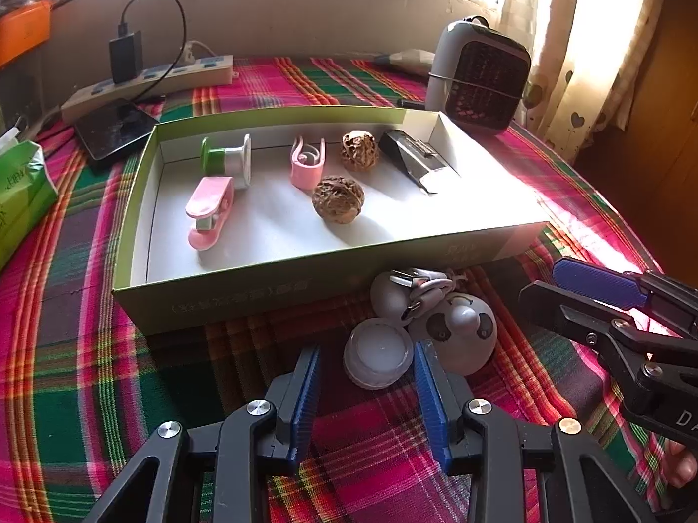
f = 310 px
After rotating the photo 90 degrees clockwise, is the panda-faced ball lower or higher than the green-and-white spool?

Lower

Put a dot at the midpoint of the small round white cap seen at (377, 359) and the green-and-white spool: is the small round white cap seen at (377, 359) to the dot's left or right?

Right

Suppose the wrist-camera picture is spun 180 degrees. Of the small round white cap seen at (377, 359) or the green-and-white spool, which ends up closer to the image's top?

The small round white cap

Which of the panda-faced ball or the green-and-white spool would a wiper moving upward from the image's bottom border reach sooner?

The panda-faced ball

